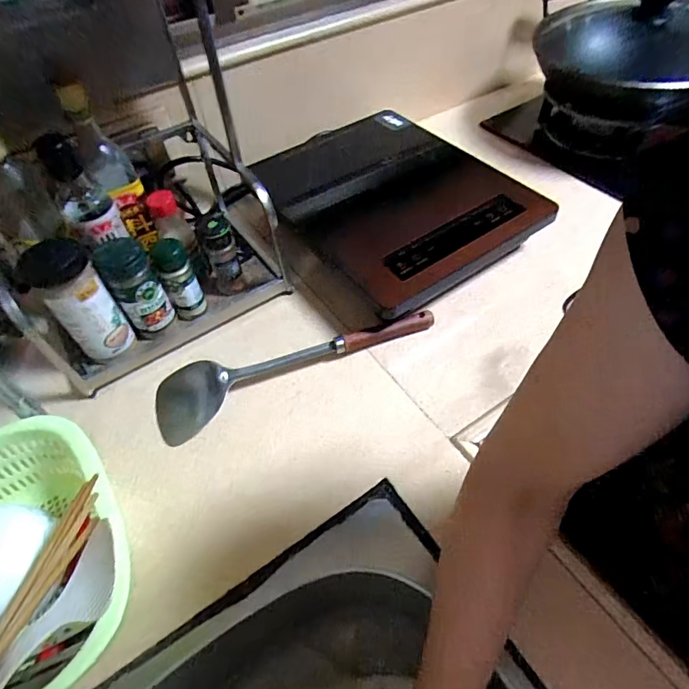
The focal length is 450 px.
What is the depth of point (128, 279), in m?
0.52
